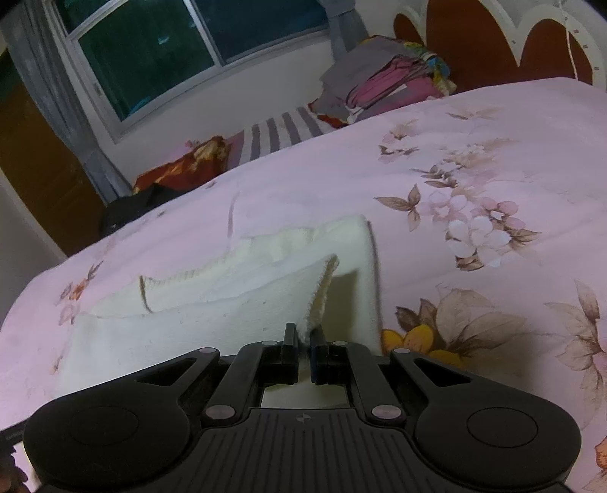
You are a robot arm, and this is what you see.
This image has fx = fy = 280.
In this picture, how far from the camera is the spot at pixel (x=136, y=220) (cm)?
Around 49.6 cm.
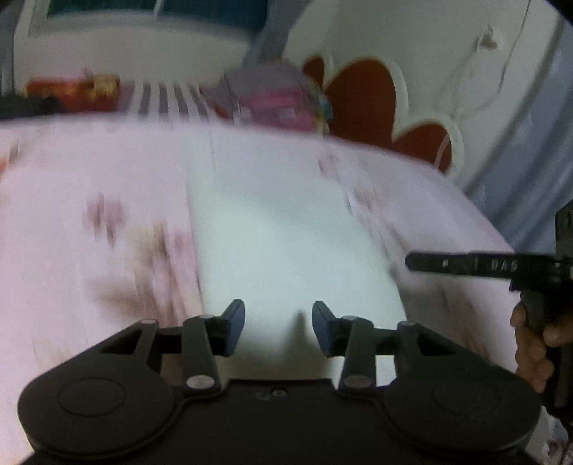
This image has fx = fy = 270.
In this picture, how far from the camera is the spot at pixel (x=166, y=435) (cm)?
Around 4.0 cm.
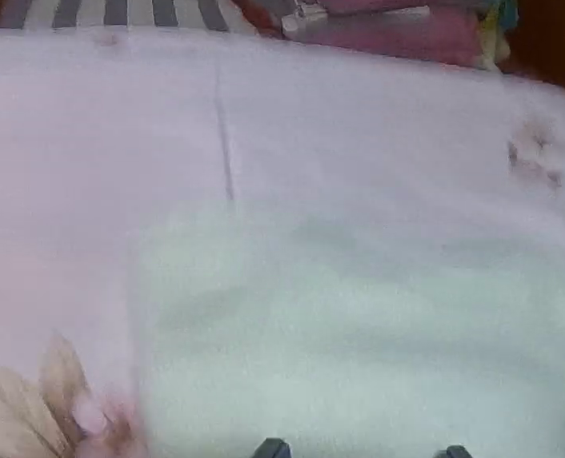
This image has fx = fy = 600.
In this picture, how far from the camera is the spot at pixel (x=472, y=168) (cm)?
Around 36.7 cm.
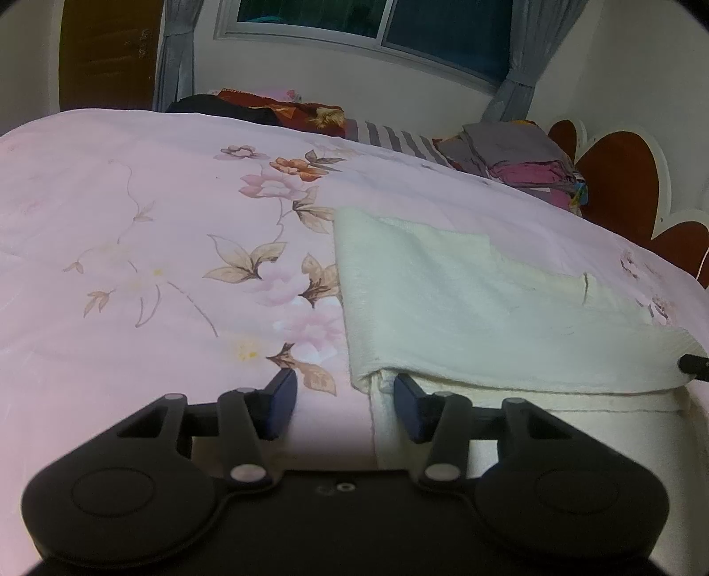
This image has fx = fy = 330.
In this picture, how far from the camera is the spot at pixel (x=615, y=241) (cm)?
Around 47.6 cm.
